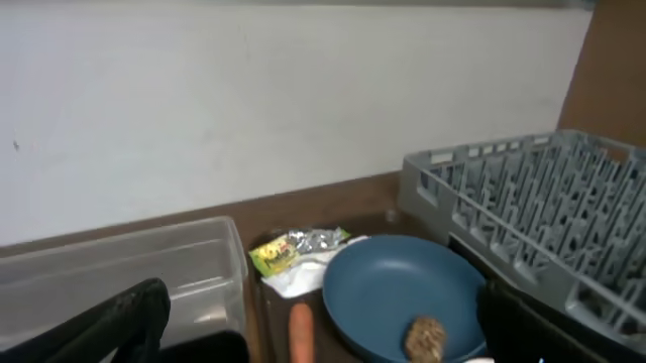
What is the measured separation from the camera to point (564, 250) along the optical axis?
0.505 m

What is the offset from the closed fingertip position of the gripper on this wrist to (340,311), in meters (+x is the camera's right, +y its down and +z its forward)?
(0.019, 0.124, 0.303)

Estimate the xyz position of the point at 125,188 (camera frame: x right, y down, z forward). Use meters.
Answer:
(-0.354, 0.011, 0.576)

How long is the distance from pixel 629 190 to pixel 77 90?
98.9 cm

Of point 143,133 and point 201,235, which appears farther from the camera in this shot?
point 143,133

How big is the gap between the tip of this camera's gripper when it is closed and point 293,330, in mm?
303

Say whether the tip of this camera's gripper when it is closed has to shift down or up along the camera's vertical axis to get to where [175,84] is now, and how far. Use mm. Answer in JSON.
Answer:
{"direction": "up", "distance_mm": 196}

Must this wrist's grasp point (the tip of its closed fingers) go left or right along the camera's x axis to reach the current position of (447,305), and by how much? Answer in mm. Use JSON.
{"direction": "right", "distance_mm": 158}

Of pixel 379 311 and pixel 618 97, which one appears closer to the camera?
pixel 379 311

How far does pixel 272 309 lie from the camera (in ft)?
1.376

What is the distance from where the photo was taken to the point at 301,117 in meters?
0.651

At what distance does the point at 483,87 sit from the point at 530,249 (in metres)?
0.532

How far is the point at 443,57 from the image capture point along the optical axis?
0.724m

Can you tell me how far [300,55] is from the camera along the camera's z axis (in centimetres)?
60.3

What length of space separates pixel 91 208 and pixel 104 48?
270 mm

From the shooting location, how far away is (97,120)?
521 mm

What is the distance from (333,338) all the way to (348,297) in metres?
0.057

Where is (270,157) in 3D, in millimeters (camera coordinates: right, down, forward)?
(-111, -48, 659)

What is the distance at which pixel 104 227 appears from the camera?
587mm

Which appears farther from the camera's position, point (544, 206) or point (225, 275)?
point (544, 206)

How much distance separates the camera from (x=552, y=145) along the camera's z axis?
76.3cm

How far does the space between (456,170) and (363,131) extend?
8.42 inches

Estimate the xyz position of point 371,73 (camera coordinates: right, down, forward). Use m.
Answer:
(0.095, -0.223, 0.671)

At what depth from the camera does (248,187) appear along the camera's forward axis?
2.188 ft

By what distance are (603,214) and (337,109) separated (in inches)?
20.67

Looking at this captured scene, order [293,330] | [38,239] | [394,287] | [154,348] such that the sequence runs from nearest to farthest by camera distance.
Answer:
[154,348], [293,330], [394,287], [38,239]

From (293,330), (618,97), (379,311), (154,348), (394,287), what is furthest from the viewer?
(618,97)
